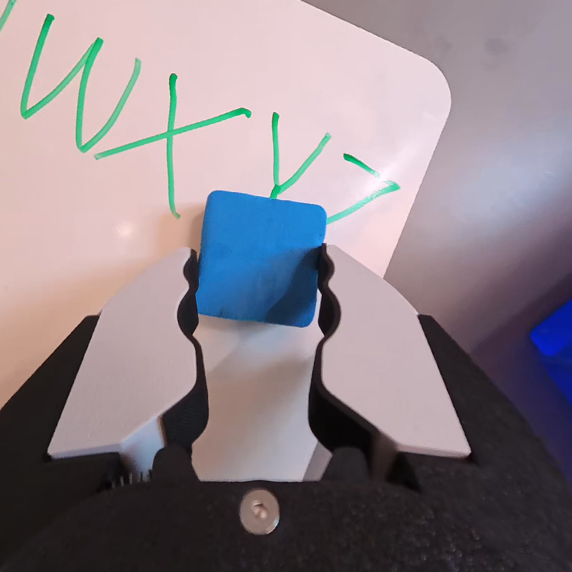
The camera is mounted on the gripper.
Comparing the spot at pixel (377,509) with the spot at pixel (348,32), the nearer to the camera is the spot at pixel (377,509).
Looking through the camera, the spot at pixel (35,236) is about 14.2 cm away.
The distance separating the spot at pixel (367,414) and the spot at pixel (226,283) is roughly 7.8 cm.
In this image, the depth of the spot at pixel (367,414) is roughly 7.0 cm.
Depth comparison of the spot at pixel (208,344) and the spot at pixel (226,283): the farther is the spot at pixel (208,344).
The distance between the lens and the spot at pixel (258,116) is 15.7 cm.
